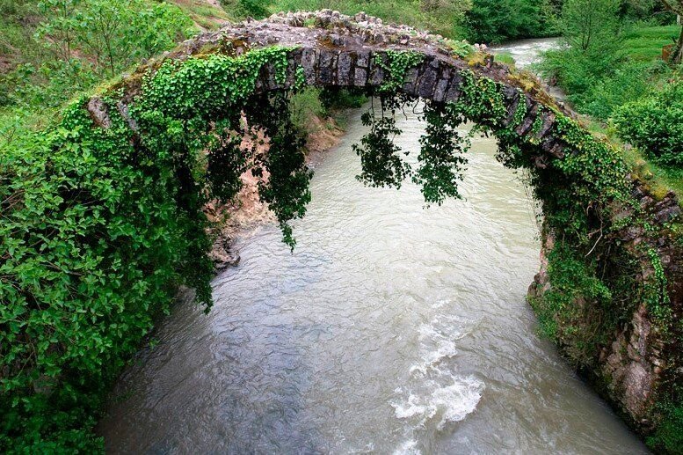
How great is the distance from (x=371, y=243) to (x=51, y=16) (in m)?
10.2

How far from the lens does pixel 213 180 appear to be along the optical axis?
933 centimetres

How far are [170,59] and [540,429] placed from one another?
901 centimetres

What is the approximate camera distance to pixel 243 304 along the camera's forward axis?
1157cm

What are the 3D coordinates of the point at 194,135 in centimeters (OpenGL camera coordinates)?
(-239, 149, -728)

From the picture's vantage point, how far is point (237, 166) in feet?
31.1

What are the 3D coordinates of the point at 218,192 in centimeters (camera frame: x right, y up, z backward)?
(-259, 74, -939)

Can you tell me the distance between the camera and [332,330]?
10.5 metres

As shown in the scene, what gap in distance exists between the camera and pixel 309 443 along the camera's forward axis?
7973 mm

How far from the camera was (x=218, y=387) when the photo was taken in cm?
914

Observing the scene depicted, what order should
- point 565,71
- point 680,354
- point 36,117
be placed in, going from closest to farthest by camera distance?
point 680,354
point 36,117
point 565,71

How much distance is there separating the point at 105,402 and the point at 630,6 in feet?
136

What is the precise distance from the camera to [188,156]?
7492 mm

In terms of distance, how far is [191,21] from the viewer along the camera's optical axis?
35.5 feet

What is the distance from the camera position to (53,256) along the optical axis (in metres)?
5.71

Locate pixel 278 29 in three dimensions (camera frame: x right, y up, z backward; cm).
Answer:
(-108, 339, -766)

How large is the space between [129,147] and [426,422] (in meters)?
6.91

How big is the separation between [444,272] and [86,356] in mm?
8731

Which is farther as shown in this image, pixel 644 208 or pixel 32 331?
pixel 644 208

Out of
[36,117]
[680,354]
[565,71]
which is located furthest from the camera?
[565,71]

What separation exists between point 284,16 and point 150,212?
14.2 feet

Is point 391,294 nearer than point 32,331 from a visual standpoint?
No

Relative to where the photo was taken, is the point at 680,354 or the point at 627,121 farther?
the point at 627,121
